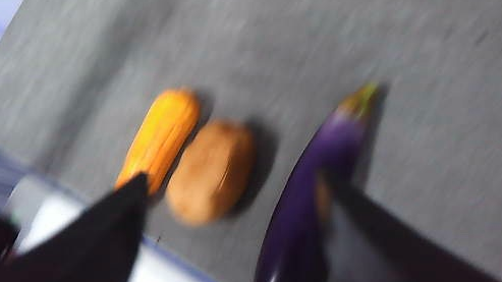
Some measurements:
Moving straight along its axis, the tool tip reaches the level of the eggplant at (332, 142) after 8in.
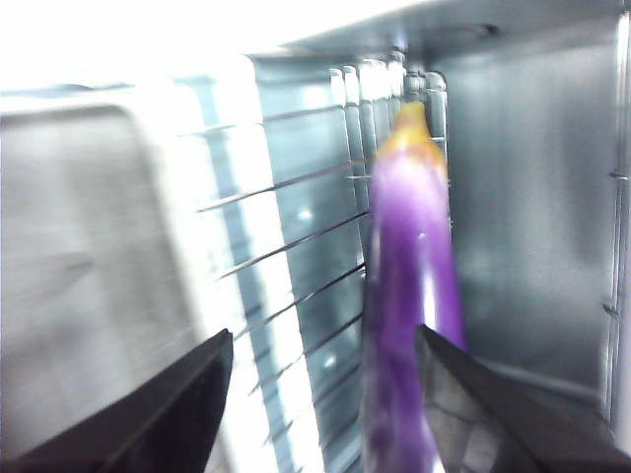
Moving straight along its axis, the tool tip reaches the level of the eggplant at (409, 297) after 2in.
